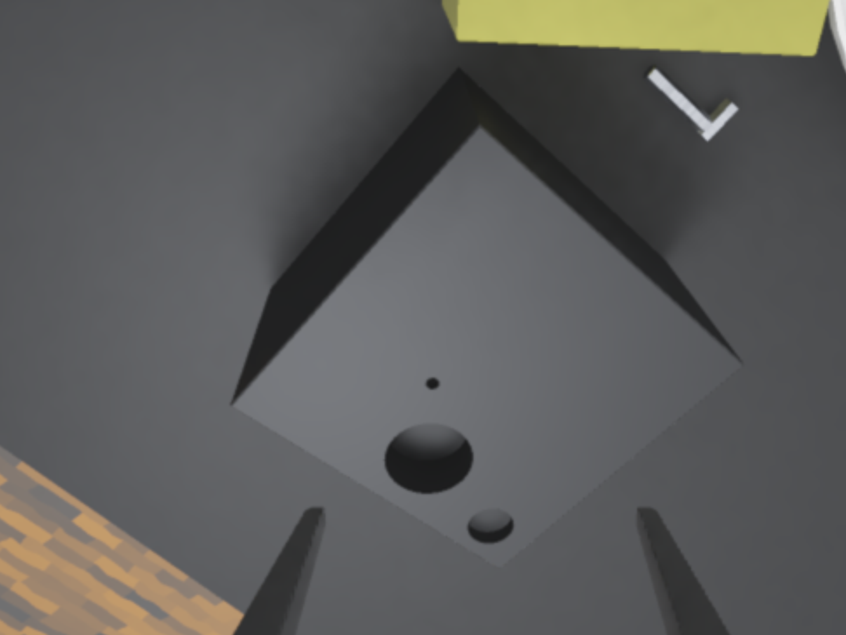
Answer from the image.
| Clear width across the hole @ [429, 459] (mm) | 27 |
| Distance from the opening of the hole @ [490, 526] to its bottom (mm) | 5 |
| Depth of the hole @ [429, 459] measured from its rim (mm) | 17 |
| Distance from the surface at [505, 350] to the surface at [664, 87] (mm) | 110 |
